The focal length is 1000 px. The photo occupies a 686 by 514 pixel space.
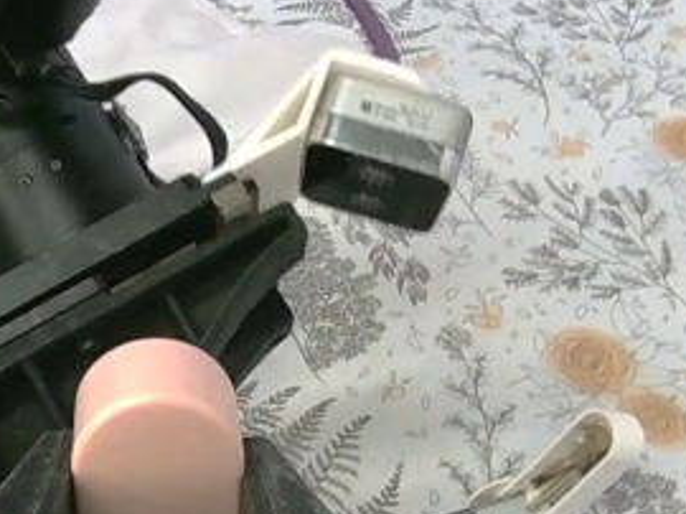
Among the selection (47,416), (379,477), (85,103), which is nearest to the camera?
(47,416)

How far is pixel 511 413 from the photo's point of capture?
475 mm

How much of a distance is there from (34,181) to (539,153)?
1.284ft

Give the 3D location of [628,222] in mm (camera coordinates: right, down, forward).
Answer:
(148, -17, 565)

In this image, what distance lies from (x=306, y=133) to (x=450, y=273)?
27.8cm

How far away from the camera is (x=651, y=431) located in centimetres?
47.0

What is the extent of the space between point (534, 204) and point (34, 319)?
0.387 m

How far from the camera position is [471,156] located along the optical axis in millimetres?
603

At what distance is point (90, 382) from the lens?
0.126 metres

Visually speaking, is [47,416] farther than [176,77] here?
No

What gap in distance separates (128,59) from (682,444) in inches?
15.84

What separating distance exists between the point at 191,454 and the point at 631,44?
2.020 feet

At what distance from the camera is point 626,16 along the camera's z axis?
2.308 ft

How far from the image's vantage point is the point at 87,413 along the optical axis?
12.0 cm

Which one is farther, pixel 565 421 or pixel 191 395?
pixel 565 421

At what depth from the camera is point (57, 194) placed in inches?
10.44

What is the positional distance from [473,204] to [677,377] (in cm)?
14.4

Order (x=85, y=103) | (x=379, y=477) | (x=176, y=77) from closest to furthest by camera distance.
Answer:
(x=85, y=103) → (x=379, y=477) → (x=176, y=77)

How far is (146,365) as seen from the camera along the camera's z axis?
12.3 cm

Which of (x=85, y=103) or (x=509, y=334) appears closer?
(x=85, y=103)

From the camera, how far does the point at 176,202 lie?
0.833 ft

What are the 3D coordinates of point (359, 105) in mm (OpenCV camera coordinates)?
(3, -40, 278)

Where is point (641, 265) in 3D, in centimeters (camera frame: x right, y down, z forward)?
(14.9, 0.6, 54.3)
